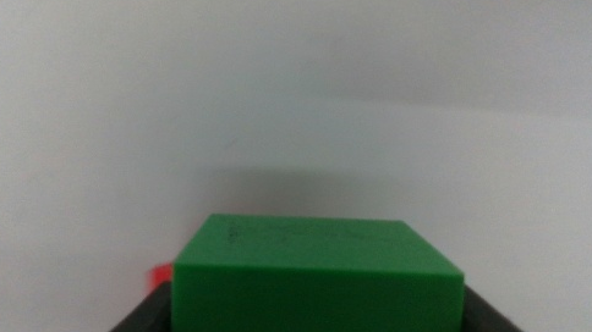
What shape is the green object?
Block-like with flat faces
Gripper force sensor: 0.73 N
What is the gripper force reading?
The gripper force reading is 0.73 N.
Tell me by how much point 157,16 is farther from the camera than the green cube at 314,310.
~16.7 centimetres
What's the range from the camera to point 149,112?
~25.9 centimetres
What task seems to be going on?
The robot seems to be grasping or holding a green block.
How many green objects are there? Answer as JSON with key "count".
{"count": 1}
